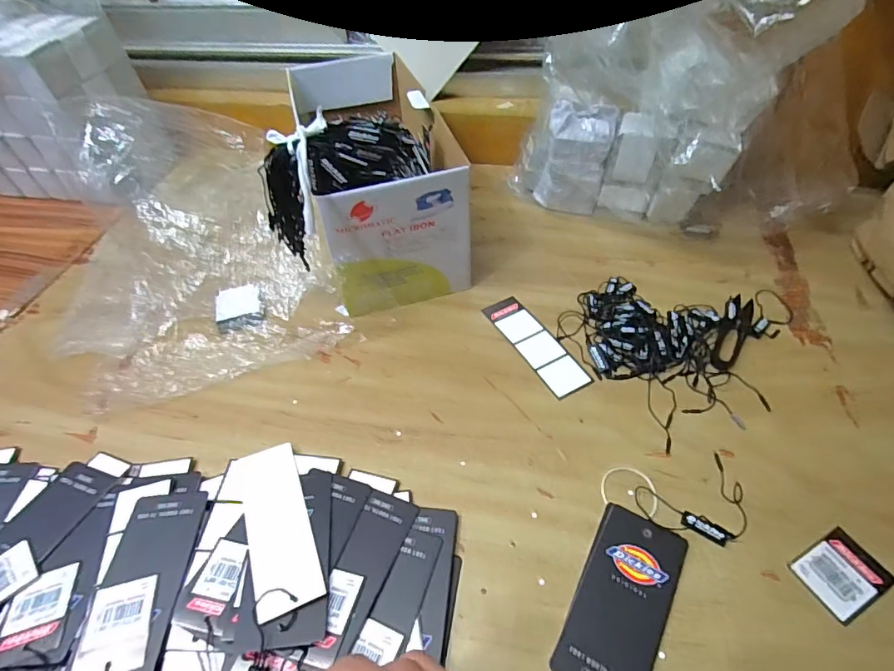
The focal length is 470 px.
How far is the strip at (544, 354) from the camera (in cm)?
42.7
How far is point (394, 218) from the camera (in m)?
0.44
